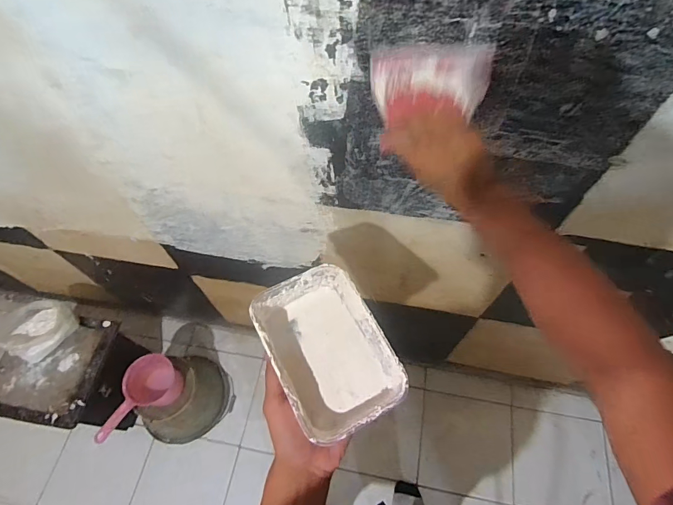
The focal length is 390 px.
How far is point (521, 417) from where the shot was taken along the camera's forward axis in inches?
53.44

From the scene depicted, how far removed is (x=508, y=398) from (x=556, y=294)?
1.188 meters

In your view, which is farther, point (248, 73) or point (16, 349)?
point (16, 349)

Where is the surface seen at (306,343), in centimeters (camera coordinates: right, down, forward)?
(-3.5, 10.5, 45.8)

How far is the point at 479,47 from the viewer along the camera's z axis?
39.9 centimetres

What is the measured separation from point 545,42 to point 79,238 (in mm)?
1132

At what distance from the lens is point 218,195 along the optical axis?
28.46 inches

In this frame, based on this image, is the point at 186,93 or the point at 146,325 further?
the point at 146,325

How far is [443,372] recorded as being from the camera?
145.0 centimetres

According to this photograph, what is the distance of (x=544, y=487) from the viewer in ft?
4.159

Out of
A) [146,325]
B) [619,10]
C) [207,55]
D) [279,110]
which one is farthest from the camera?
[146,325]

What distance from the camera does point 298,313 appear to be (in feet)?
1.555

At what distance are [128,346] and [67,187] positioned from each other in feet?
2.135

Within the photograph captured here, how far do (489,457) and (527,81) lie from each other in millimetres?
1305

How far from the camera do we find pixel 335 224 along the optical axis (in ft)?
2.430

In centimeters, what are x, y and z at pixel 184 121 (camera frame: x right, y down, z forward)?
(-21.9, -18.9, 56.9)

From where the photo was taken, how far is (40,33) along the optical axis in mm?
479

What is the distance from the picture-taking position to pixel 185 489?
3.927 ft

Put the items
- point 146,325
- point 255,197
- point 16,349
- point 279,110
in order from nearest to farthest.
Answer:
point 279,110 < point 255,197 < point 16,349 < point 146,325

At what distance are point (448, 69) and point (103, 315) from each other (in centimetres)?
151.0

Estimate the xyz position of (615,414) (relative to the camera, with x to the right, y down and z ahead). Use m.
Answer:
(0.225, 0.131, 0.319)

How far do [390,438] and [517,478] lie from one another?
0.429 metres
